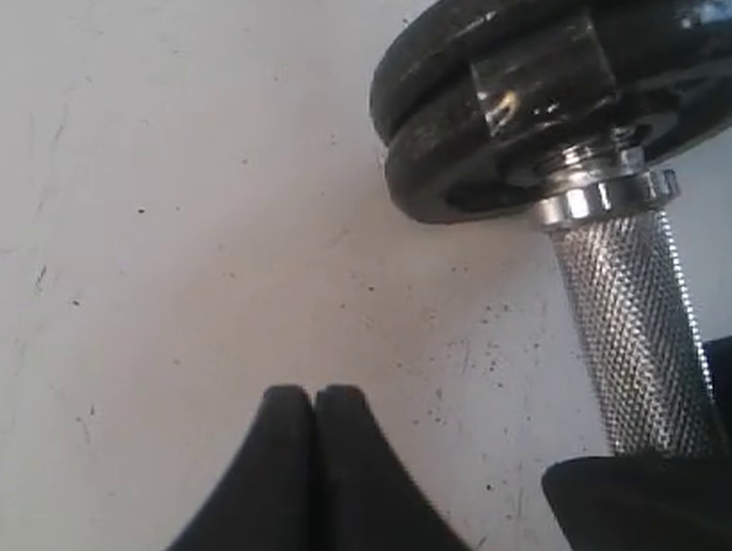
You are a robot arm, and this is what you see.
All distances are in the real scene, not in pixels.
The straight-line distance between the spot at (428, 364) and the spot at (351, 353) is 2.1 centimeters.
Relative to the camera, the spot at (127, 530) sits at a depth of 21.1 centimeters.
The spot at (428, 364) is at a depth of 23.5 centimeters.
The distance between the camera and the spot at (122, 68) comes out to 22.8 centimeters.
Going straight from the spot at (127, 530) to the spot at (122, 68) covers 11.7 centimeters.
